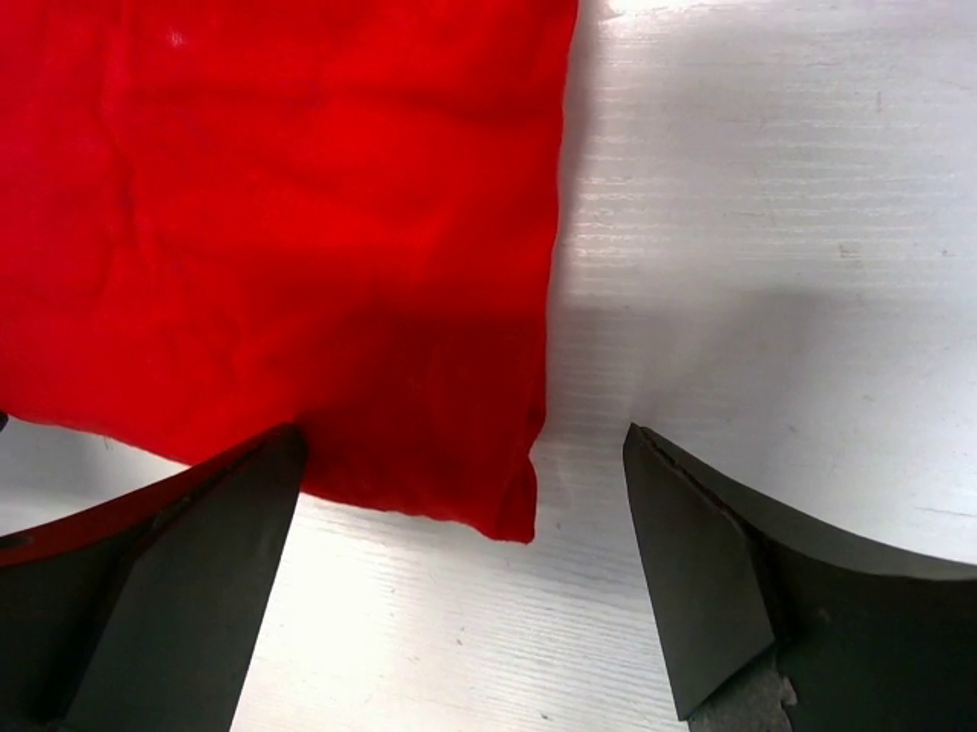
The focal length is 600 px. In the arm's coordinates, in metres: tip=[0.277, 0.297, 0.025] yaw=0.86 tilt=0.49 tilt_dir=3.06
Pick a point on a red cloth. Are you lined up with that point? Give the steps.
Red cloth: at (280, 206)
Where the gripper would land: (463, 441)
Gap right in the image ≈ -0.038 m
Gap up in the image ≈ 0.057 m
Image right, in the arm's axes = (cos(yaw), sin(yaw)) = (cos(0.86), sin(0.86)) = (0.652, 0.758)
Image up, in the arm's axes = (-sin(yaw), cos(yaw)) = (-0.758, 0.652)
Move = gap right × image right + gap up × image up = -0.038 × (0.652, 0.758) + 0.057 × (-0.758, 0.652) = (-0.068, 0.008) m
Target = tip + move = (0.277, 0.297) + (-0.068, 0.008) = (0.209, 0.305) m
Distance to move = √((-0.068)² + 0.008²) = 0.068 m
Lined up (within 0.02 m)? 0.068 ≥ 0.02, so no
